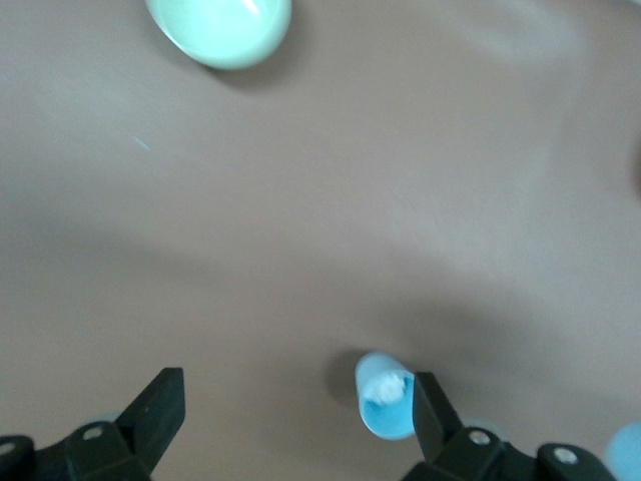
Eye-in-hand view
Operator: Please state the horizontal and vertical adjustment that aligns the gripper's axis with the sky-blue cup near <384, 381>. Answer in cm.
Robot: Right by 7.8 cm and down by 11.4 cm.
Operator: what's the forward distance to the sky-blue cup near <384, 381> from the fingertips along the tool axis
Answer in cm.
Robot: 26.2 cm.
